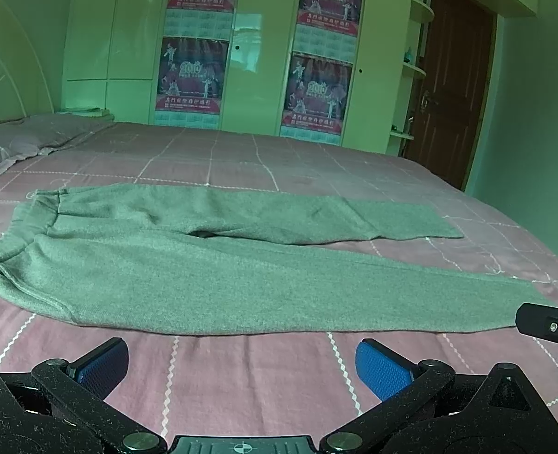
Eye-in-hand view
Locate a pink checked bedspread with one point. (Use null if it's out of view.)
(x=253, y=383)

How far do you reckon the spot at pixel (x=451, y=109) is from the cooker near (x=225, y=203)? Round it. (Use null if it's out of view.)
null

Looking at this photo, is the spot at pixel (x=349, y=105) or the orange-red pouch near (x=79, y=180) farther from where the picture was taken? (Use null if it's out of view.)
null

